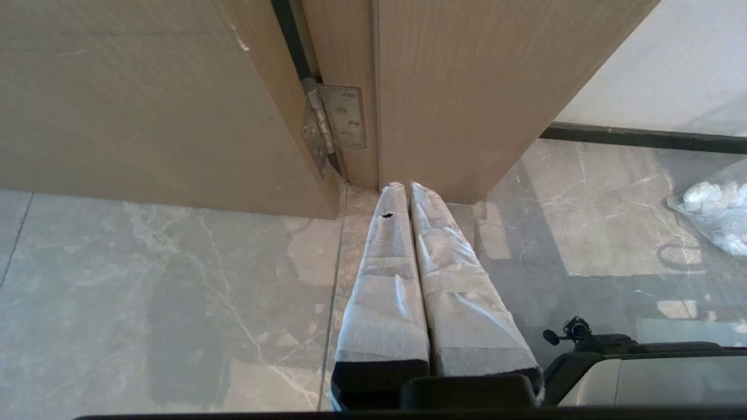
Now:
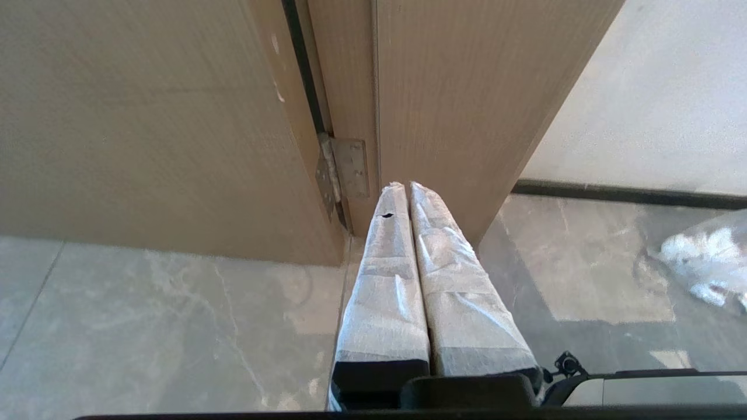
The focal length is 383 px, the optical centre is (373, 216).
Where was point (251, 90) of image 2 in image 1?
[202, 35]
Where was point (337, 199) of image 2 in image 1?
[330, 151]
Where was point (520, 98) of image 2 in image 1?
[565, 41]
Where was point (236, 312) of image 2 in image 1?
[226, 268]
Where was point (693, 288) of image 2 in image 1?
[717, 240]
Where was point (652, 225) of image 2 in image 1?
[678, 172]
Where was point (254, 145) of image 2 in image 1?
[219, 103]
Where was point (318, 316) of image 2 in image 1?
[313, 272]
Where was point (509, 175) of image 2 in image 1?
[533, 129]
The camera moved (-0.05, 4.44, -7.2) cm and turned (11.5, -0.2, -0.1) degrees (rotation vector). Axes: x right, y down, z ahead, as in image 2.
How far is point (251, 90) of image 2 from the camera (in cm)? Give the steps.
In image 1: (202, 35)
Lens distortion: small
Corrected for the turn = (202, 35) rotated by (-11.5, 0.2, 0.1) degrees = (216, 122)
Disparity in x = 216 - 251 = -35 px
Pixels from centre = 216 - 373 = -157 px
Depth = (focal length * move right - pixels from centre * move ahead) / disparity = (383 * (-0.05) - (-157) * (-7.2)) / (-35) = (-19.15 - 1130.4) / (-35) = -1149.55 / (-35) = 32.8 cm
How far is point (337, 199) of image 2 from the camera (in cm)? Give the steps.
In image 1: (330, 151)
Lens distortion: small
Corrected for the turn = (330, 151) rotated by (-11.5, 0.2, 0.1) degrees = (332, 228)
Disparity in y = 228 - 199 = 29 px
Pixels from centre = 228 - 216 = 12 px
Depth = (focal length * move down - pixels from centre * move ahead) / disparity = (383 * 4.44 - 12 * (-7.2)) / 29 = (1700.52 - (-86.4)) / 29 = 1786.92 / 29 = 61.6 cm
